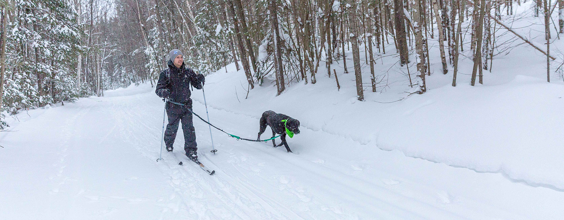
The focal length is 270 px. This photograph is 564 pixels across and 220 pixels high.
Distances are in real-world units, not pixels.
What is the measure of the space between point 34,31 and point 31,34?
611mm

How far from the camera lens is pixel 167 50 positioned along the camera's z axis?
23.5m

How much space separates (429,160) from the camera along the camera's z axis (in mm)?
3896

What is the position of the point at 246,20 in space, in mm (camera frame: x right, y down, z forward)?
(-1438, -3628, 10734)

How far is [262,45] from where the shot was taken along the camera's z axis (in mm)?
9688

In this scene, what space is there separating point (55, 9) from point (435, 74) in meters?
14.8

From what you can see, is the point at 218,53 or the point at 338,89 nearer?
the point at 338,89

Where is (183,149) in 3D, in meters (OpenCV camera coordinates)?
(-2.01, 0.80, 5.43)

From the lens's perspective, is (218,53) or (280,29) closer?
(280,29)

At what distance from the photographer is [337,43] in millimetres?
9141

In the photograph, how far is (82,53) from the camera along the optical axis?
12.6 m

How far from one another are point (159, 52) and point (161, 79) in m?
23.8

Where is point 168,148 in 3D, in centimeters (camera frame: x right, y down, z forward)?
(-220, 75, 514)

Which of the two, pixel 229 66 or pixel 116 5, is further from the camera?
pixel 116 5

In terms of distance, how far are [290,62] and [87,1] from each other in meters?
17.5

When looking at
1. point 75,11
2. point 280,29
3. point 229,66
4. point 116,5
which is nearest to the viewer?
point 280,29

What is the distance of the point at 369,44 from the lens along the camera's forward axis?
6.54 metres

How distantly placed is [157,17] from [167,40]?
4606 mm

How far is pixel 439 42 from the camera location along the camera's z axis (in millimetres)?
6488

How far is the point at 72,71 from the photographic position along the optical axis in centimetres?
1586

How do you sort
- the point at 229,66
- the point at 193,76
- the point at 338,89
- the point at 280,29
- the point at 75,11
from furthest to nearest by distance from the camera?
1. the point at 229,66
2. the point at 75,11
3. the point at 280,29
4. the point at 338,89
5. the point at 193,76

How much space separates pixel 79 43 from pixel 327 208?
1486 cm

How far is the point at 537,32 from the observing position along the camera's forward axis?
23.9 ft
